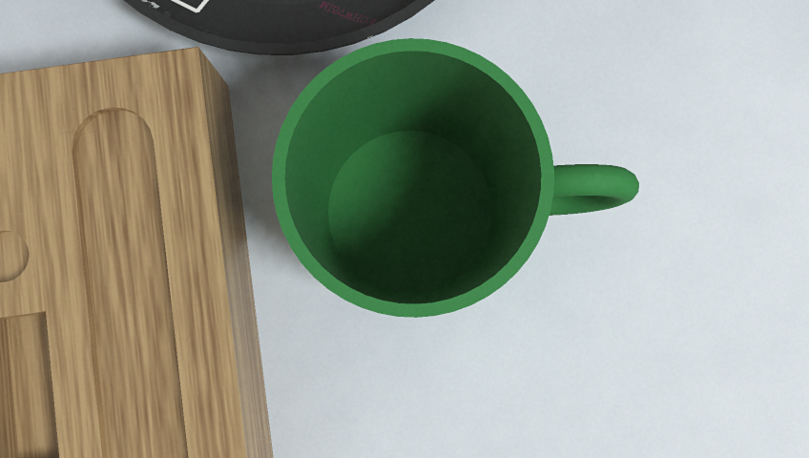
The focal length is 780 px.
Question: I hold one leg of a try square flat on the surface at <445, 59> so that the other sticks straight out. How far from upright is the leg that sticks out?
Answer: 88°

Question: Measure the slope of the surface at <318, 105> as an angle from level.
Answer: 89°

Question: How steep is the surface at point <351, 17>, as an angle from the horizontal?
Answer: 26°

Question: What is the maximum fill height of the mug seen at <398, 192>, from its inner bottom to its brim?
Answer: 8.2 cm

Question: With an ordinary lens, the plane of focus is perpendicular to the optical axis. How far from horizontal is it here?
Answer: 6°

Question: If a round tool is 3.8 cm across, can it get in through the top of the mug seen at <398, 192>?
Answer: yes

